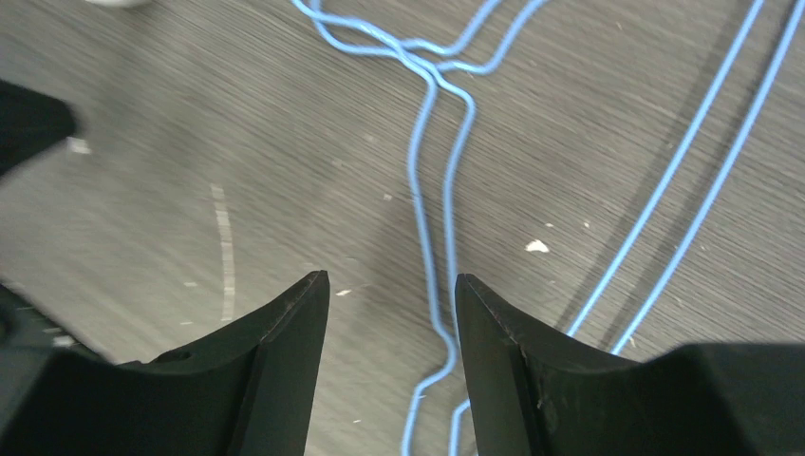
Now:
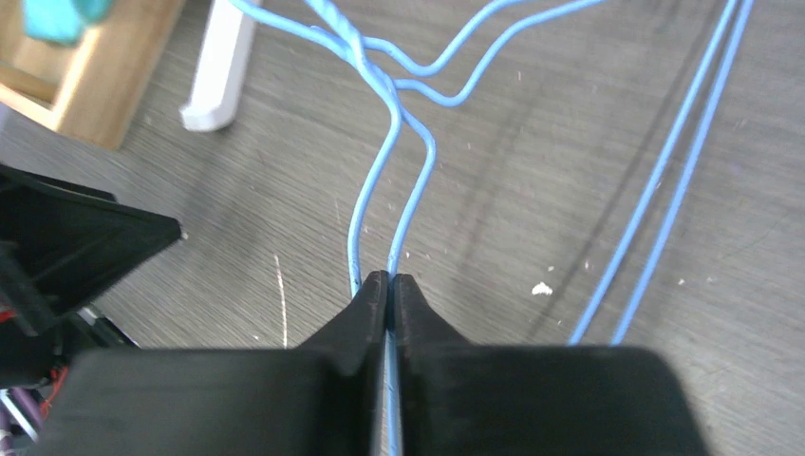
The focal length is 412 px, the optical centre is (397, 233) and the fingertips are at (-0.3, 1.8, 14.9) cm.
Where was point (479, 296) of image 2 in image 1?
[467, 250]
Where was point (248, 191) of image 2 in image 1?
[176, 99]
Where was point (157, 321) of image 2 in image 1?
[46, 259]
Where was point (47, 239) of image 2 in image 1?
out of view
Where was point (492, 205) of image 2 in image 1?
[497, 153]
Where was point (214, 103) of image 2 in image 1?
out of view
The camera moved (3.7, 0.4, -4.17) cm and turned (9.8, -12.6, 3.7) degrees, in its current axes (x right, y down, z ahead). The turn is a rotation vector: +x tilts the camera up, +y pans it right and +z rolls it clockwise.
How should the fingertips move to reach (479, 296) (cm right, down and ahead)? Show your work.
Same point in image 1: (467, 250)
Lens distortion: small
Without the rotation = (467, 250) rotated by (-9.8, 12.6, -3.7) degrees = (572, 317)
Parallax in x = 572 − 479 = 93 px
Pixels from centre = 572 − 397 = 175 px
Depth = (focal length × move right − pixels from centre × move ahead) ÷ parallax = (412 × 3.7 − 175 × (-4.17)) ÷ 93 = (1524.4 − (-729.75)) ÷ 93 = 2254.15 ÷ 93 = 24.2 cm
Right of the camera = (x − centre x) × depth ÷ focal length = (479 − 397) × 24.2 ÷ 412 = 4.8 cm
Down from the camera = (y − centre y) × depth ÷ focal length = (296 − 233) × 24.2 ÷ 412 = 3.7 cm
Offset = (right, down, depth) − fingertips = (4.8, 3.7, 24.2) − (-0.3, 1.8, 14.9) = (5.1, 1.9, 9.3) cm
Would closing now pinch that exact spot? no
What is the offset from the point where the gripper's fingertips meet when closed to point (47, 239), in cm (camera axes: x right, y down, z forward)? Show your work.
Same point in image 1: out of view, so can't triangulate
Depth ≈ 18.6 cm
Right of the camera ≈ -16.0 cm
Down from the camera ≈ 0.3 cm
Offset = (right, down, depth) − fingertips = (-16.0, 0.3, 18.6) − (-0.3, 1.8, 14.9) = (-15.7, -1.5, 3.7) cm
Would closing now pinch that exact spot? no
